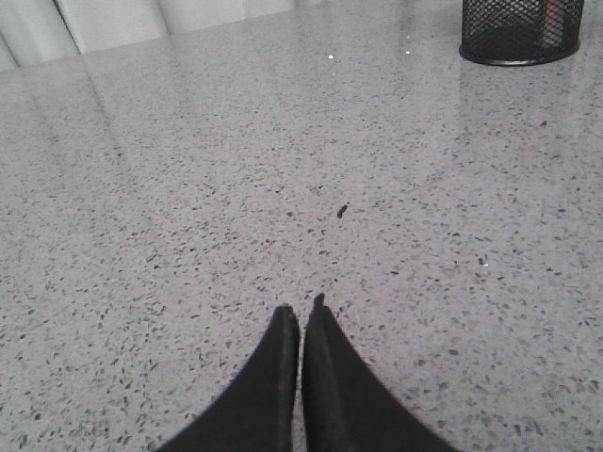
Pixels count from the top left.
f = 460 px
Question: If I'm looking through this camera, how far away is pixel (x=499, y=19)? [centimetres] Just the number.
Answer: 31.5

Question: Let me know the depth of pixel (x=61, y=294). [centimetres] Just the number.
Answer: 20.8

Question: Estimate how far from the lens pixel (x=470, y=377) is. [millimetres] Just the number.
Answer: 144

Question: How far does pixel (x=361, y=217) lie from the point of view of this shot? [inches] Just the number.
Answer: 8.5

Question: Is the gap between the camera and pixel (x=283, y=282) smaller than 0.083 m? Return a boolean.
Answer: false

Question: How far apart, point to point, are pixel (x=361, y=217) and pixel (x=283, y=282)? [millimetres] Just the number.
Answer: 50

